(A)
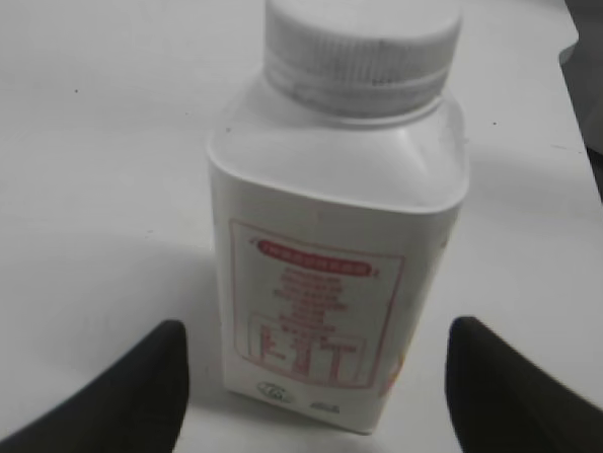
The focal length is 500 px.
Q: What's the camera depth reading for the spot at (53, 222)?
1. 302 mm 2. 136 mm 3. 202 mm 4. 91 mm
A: 3
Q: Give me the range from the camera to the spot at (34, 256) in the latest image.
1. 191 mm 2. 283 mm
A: 1
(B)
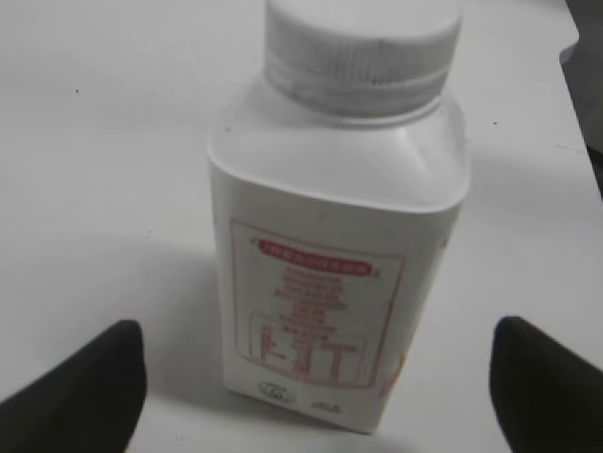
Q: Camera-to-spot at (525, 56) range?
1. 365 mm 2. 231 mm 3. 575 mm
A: 1
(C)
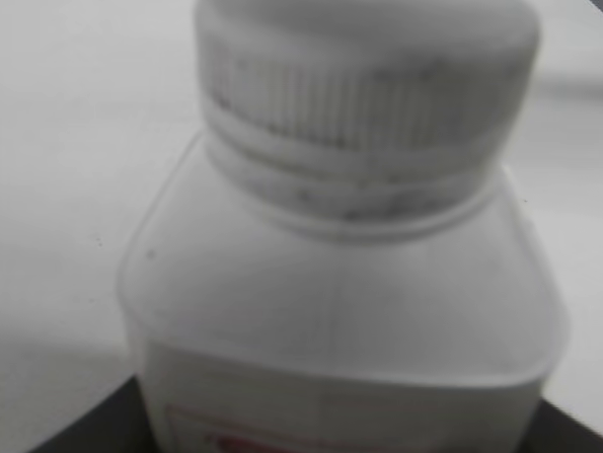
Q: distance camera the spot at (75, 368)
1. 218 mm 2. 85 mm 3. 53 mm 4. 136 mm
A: 4
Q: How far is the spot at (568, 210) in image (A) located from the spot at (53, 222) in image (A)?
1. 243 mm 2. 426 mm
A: 1
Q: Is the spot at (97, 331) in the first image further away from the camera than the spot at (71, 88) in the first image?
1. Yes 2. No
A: 2
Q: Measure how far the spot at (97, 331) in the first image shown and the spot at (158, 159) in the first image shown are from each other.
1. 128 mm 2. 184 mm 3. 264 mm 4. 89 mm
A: 4
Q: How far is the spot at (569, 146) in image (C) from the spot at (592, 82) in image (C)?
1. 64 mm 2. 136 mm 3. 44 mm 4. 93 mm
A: 4
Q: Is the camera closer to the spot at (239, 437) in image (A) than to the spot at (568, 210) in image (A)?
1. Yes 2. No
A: 1
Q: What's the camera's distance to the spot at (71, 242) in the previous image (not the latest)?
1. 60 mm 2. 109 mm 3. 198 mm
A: 3
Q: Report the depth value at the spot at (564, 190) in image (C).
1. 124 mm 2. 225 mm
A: 2
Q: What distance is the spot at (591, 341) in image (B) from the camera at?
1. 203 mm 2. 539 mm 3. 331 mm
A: 1
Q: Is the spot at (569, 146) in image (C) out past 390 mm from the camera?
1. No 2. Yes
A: 1
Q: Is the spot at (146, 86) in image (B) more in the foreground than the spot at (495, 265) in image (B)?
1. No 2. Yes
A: 1
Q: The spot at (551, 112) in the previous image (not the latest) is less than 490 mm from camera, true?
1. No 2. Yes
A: 2
